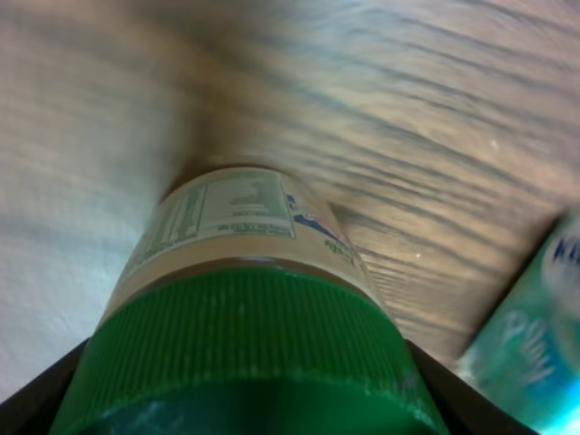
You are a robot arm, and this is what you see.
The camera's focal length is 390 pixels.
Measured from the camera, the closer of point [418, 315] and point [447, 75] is point [447, 75].
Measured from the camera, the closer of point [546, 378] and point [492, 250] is point [546, 378].
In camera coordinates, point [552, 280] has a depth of 5.3 in.
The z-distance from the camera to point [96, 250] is 5.0 in.
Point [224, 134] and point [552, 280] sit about 4.6 in from each other.
